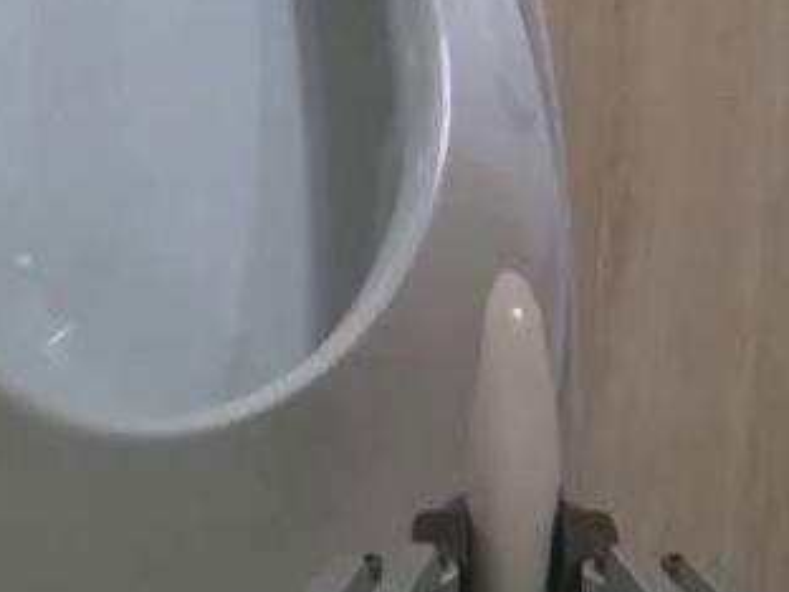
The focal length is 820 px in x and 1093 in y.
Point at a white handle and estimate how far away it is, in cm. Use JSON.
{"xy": [509, 433], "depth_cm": 18.0}
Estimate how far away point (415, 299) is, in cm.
24.6
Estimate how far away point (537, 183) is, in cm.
31.1
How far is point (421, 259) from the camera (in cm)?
24.8
